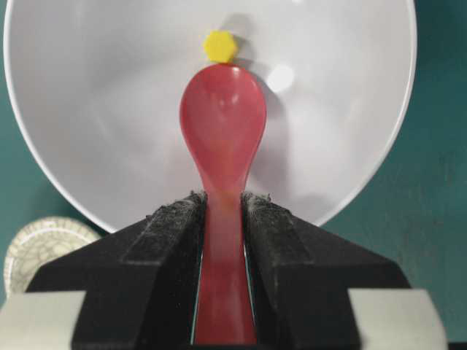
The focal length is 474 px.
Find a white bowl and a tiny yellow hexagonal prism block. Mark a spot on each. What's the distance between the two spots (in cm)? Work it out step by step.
White bowl: pixel (87, 109), depth ~ 20.2 cm
Tiny yellow hexagonal prism block: pixel (218, 45), depth ~ 20.4 cm
Offset in the image plane ~ 6.2 cm
Depth offset = 20.4 - 20.2 = 0.2 cm
Total distance = sqrt(offset in the image plane**2 + depth offset**2) = sqrt(6.2**2 + 0.2**2) = 6.2 cm
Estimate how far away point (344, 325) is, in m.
0.072
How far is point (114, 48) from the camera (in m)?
0.211
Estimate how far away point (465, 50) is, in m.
0.218
